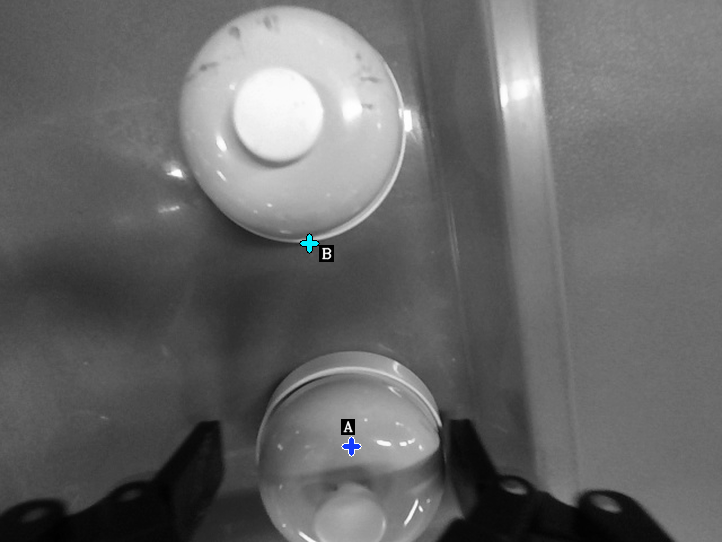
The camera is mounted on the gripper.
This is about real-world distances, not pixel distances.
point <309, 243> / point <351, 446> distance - 6 centimeters.
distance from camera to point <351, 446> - 12 centimeters.
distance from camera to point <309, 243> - 14 centimeters.
